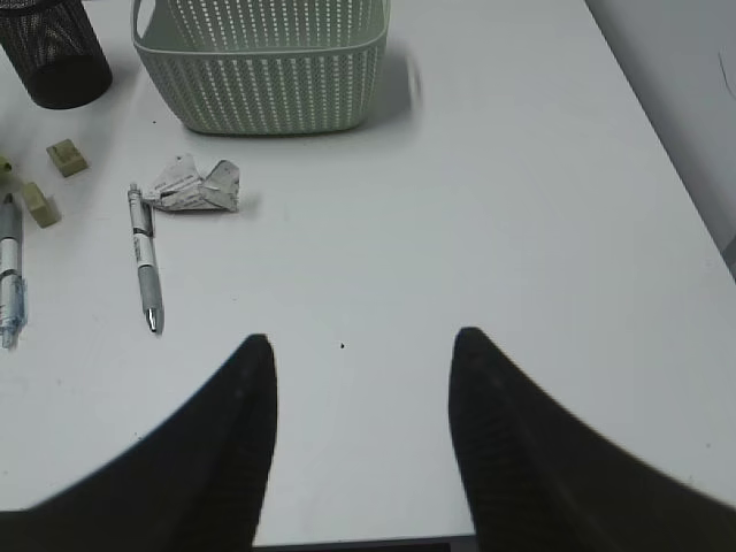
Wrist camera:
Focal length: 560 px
Compute the depth of the pen at (143,259) in camera coordinates. Report lengths in centimetres. No need to be exact. Spell it out. Forty-two centimetres
which is nearer, the surface at (539,29) or the basket at (261,63) The basket at (261,63)
Can you estimate how far the pen at (143,259) is from the basket at (261,63), in centimetres? No need to be exact. Spell it out. Seventeen centimetres
Which is more close to camera, the surface at (434,469) or the waste paper at (196,186)? The surface at (434,469)
